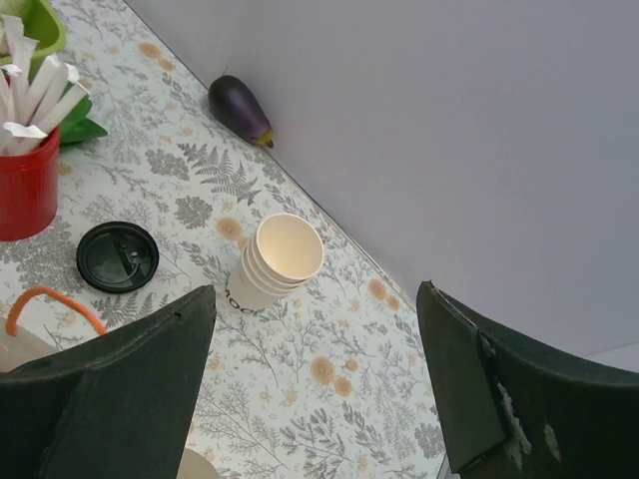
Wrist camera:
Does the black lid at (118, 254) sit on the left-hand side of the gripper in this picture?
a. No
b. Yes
b
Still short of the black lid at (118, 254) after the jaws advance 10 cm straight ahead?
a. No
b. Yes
b
